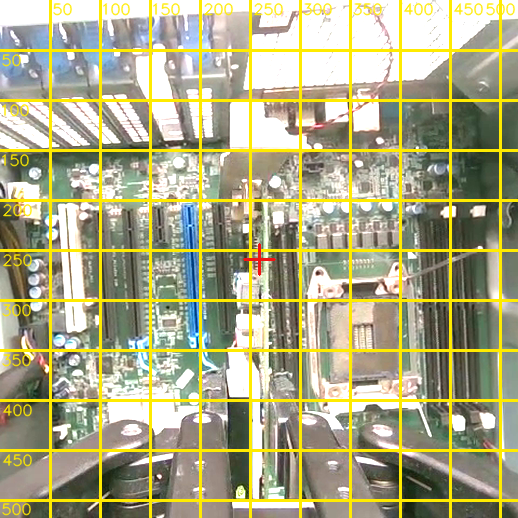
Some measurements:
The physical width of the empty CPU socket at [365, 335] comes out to 51mm.
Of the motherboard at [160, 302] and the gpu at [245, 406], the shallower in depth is the gpu.
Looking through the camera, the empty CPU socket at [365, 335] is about 299mm away.
